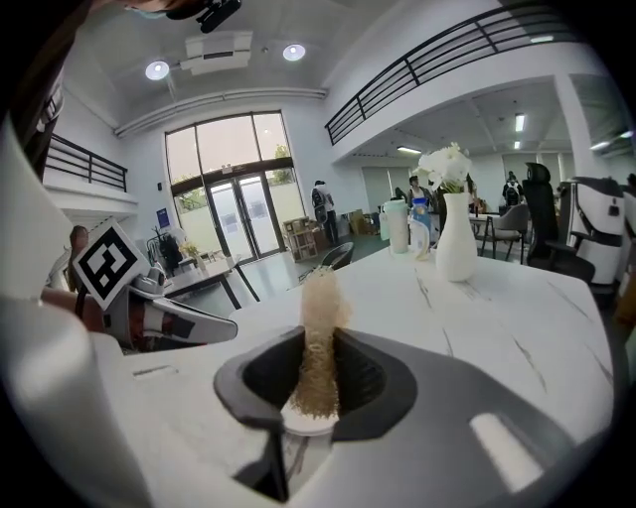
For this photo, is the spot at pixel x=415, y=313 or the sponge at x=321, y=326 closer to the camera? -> The sponge at x=321, y=326.
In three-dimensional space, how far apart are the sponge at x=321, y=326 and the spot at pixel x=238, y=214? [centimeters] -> 441.4 cm.
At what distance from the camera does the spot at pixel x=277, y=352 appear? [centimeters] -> 7.4 cm.
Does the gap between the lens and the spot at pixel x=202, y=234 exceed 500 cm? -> No.
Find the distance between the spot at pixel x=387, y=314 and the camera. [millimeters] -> 267 mm.
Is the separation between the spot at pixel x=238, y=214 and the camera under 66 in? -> No.
